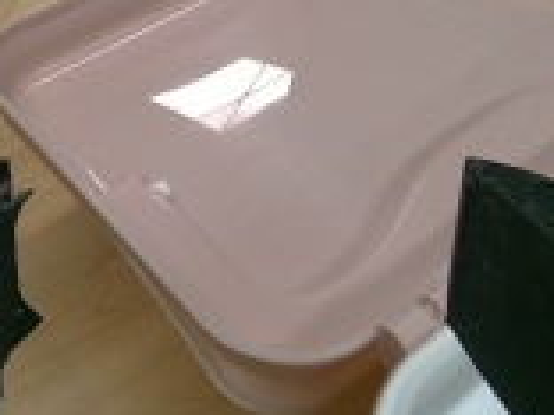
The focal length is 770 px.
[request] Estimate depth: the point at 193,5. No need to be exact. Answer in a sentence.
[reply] The estimated depth of the point at 193,5 from the camera is 28 cm.
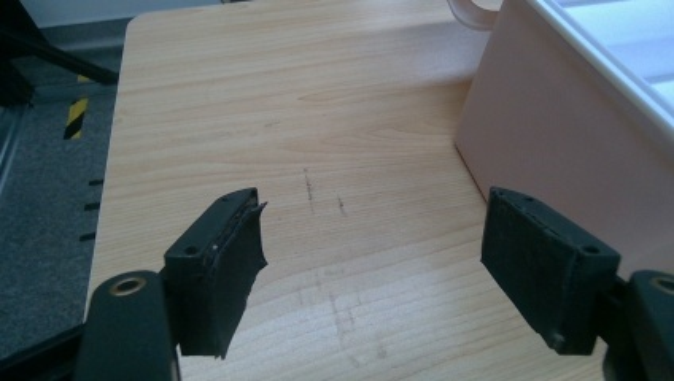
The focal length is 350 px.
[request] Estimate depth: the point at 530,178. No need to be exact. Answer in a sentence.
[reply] The estimated depth of the point at 530,178 from the camera is 21 cm.
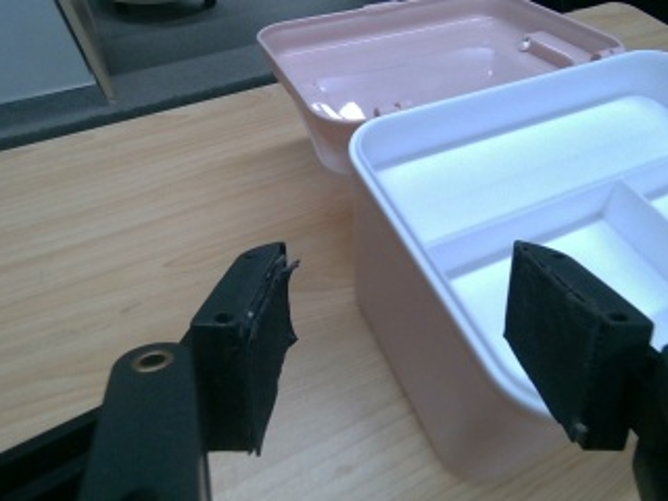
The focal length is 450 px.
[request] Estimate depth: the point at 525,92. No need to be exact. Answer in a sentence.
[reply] The estimated depth of the point at 525,92 from the camera is 25 cm.
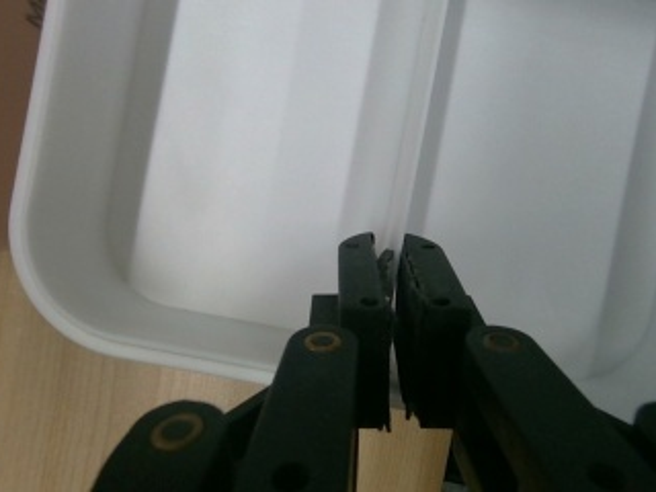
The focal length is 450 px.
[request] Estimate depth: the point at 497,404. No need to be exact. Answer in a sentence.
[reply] The estimated depth of the point at 497,404 from the camera is 6 cm.
